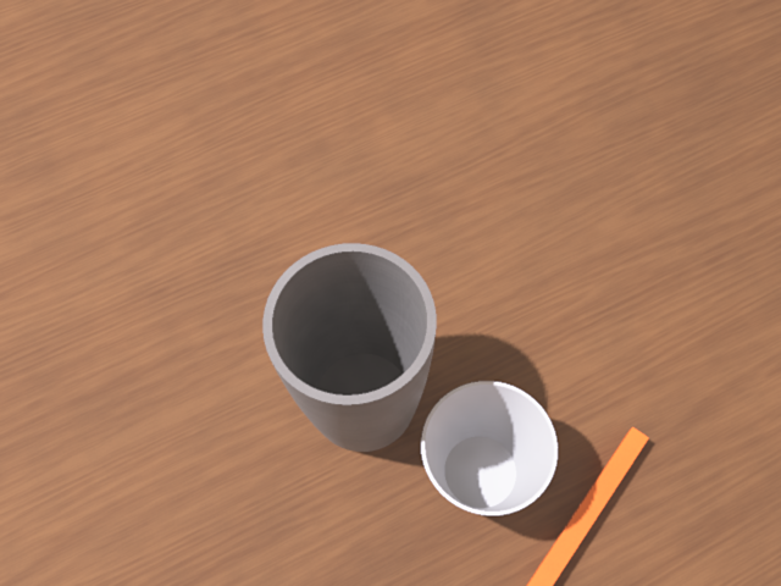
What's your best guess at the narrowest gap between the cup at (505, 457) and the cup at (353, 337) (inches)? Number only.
0.3
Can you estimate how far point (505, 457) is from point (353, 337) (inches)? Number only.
4.2
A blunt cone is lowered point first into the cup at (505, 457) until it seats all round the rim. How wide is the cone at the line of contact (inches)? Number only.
2.4
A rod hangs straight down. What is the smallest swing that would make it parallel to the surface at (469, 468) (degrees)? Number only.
90
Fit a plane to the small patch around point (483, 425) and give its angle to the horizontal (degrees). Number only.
78
